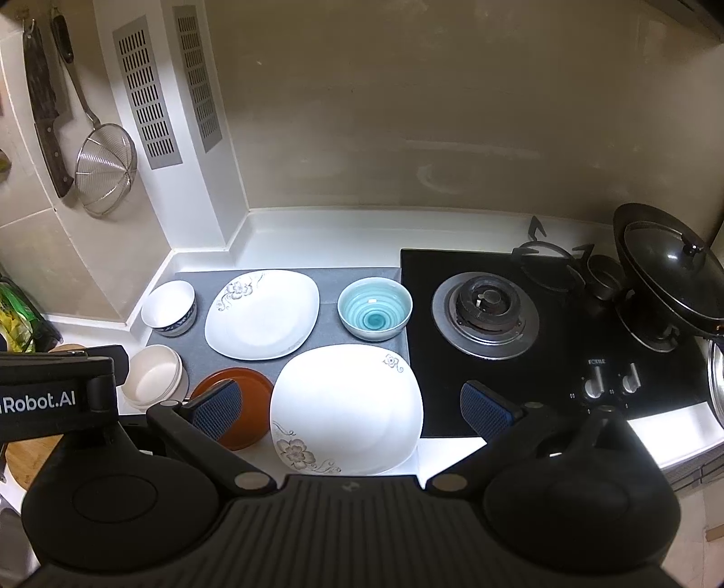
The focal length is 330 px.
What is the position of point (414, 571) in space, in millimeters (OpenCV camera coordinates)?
(9, 38, 35)

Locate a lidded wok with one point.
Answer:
(665, 267)

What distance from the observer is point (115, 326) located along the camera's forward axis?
541mm

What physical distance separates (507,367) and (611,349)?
0.243 metres

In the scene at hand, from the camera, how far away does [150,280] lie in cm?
61.6

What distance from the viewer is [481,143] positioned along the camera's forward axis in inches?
23.37

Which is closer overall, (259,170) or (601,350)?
(601,350)

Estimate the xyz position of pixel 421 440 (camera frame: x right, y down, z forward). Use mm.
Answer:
(97, 195, 436)

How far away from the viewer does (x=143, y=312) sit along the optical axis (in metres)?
0.549

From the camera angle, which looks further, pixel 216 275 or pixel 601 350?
pixel 216 275

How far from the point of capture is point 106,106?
1.307ft

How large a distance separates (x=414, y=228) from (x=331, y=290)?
259mm

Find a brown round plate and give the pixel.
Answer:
(247, 394)

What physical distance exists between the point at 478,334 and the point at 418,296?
0.135 m

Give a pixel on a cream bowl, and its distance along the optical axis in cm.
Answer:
[154, 382], 50.1 cm

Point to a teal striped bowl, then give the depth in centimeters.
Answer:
[374,308], 59.3 centimeters

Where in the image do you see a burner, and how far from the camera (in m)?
(487, 312), 0.535 m

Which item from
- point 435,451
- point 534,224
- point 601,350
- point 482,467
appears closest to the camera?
point 482,467

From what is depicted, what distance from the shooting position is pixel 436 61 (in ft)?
1.587

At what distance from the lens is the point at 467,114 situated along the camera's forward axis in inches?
21.79

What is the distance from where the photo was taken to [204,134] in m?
0.530

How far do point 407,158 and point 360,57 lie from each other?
234mm

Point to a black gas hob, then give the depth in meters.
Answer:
(543, 335), 0.534 meters
